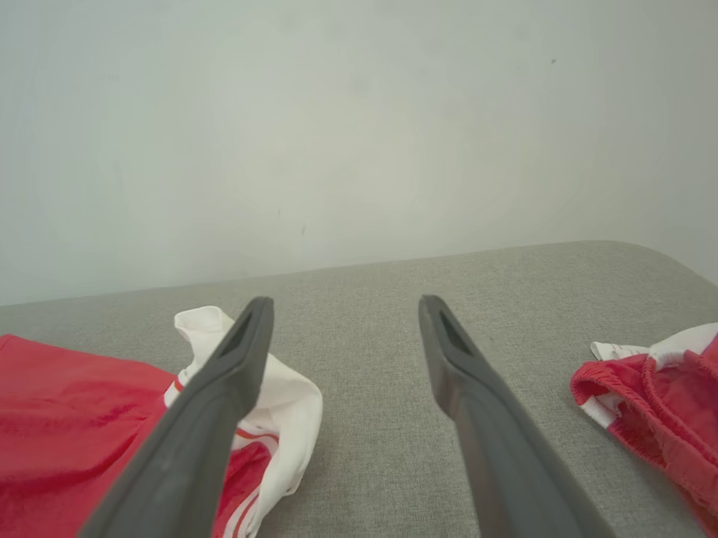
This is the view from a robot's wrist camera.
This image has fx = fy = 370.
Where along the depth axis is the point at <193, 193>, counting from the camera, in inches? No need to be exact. 21 inches.
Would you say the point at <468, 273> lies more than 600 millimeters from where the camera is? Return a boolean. False
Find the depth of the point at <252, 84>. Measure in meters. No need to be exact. 0.48 meters.
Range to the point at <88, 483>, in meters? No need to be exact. 0.18 meters.
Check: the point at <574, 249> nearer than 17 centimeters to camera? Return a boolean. False
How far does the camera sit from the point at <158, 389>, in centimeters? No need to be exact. 23 centimeters.
